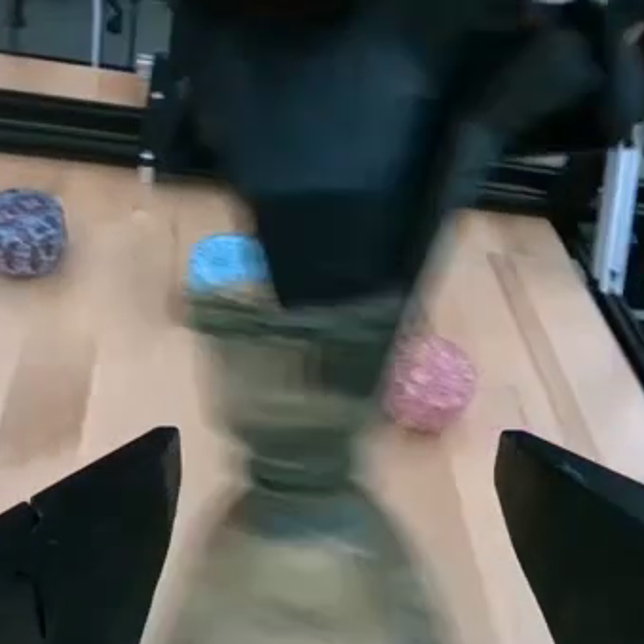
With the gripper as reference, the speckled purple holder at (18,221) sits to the left.
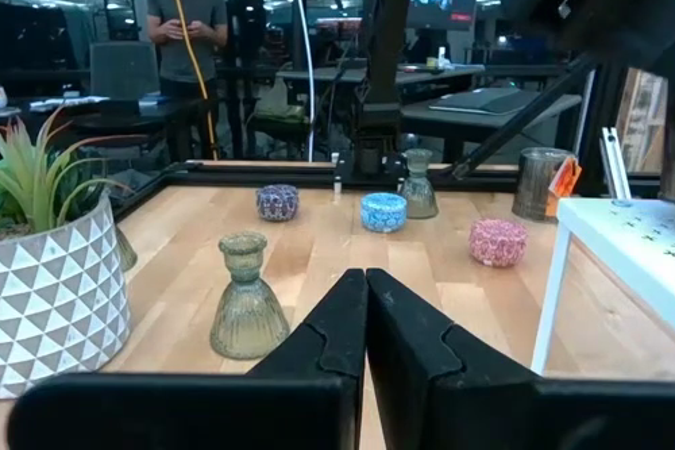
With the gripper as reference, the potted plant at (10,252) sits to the left.
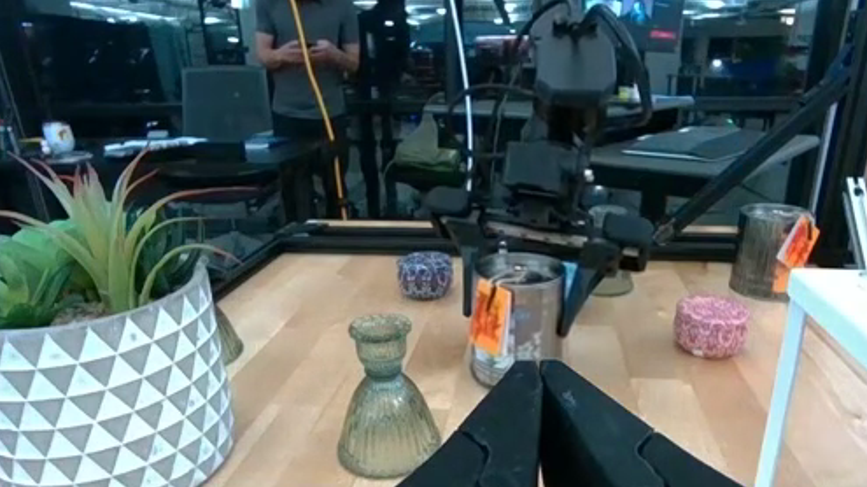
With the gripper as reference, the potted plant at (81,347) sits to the left.
